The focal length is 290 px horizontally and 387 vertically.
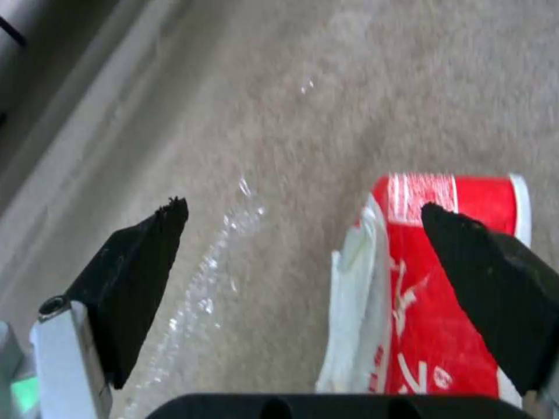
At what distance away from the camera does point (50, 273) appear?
0.374 m

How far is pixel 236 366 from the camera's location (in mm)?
204

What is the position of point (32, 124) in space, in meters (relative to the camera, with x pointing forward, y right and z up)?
(0.607, -0.534, 0.142)

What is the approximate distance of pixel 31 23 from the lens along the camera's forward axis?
1.879 ft

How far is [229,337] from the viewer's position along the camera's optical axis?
0.215 metres

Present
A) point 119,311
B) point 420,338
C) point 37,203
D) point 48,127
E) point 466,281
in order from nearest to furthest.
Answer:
point 119,311
point 466,281
point 420,338
point 37,203
point 48,127

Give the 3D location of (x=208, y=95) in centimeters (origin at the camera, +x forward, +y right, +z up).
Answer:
(34.0, -8.6, 10.5)

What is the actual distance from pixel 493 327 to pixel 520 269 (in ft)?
0.057

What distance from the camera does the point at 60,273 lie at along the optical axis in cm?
36.2

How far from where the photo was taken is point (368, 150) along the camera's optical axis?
0.214 m

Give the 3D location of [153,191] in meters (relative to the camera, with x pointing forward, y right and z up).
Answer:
(0.326, -0.146, 0.017)

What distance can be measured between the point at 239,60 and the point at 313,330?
0.833 ft

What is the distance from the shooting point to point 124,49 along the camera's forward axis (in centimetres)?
53.4

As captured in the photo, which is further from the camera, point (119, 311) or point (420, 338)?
point (420, 338)

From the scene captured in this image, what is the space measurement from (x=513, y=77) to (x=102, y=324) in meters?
0.244

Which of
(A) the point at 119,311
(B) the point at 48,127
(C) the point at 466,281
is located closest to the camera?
(A) the point at 119,311

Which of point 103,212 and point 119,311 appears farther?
point 103,212

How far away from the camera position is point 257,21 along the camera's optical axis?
1.137 feet

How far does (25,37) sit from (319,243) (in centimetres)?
72.0

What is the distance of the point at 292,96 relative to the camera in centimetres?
27.3

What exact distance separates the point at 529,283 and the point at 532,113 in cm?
14.8

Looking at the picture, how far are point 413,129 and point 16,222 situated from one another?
628mm
